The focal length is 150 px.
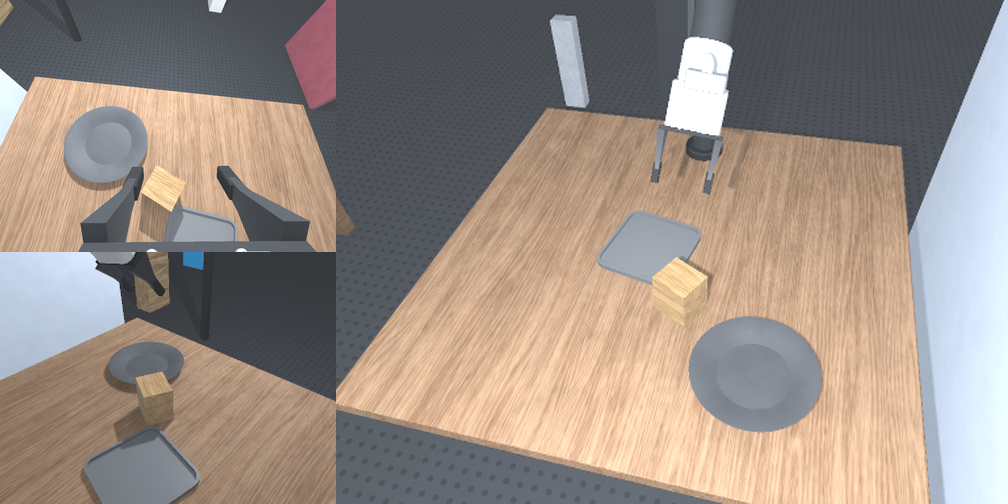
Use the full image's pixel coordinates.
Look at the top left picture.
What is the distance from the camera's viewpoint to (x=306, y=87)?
1.438 meters

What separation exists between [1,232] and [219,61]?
5.481ft

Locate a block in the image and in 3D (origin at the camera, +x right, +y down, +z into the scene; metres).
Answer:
[163,188], at (-0.009, 0.129, 0.321)

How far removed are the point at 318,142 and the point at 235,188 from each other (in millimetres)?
1648

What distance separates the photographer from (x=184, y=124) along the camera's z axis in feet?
1.580

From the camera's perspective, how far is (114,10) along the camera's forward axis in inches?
63.30

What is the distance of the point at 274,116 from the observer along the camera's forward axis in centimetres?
53.8

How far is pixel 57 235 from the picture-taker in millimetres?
335

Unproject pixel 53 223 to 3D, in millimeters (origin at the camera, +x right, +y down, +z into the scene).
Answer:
(-252, 216, 342)

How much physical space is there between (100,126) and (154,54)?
1184mm

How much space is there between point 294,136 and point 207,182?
34.6 cm

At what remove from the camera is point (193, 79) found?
1362 mm

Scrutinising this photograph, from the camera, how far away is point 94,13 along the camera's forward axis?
1.547 metres

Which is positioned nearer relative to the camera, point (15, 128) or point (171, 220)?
point (171, 220)

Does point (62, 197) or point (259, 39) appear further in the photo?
point (259, 39)

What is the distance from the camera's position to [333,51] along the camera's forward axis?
1241 millimetres

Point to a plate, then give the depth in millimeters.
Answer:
[105,144], 422 millimeters

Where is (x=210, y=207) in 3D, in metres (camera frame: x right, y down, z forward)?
(0.108, 0.207, 0.395)

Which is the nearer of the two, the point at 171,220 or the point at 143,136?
the point at 171,220
